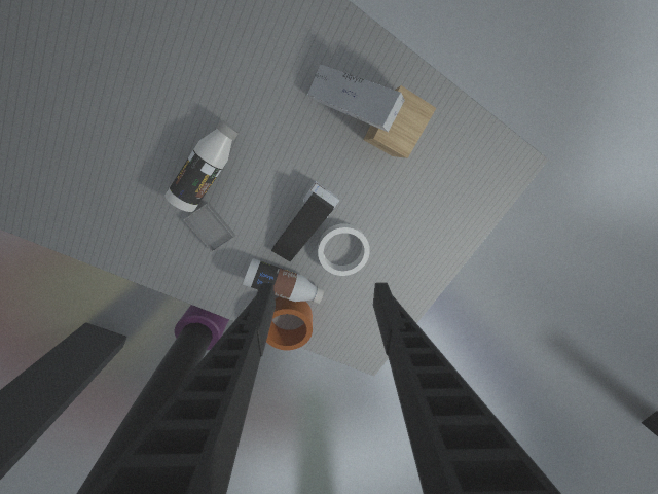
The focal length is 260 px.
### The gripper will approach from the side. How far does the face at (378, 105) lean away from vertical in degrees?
52

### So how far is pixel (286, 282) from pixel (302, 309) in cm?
7.2

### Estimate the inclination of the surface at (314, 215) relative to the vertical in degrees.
74

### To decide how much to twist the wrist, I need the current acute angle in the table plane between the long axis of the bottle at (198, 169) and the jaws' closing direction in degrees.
50

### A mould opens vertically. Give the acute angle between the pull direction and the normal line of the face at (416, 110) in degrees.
0

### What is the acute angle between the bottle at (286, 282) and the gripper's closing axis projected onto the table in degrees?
23

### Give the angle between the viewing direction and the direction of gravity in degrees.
22

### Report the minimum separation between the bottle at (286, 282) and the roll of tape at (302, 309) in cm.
0.8

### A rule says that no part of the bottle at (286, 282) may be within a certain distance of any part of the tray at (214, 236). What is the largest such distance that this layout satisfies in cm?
5.0

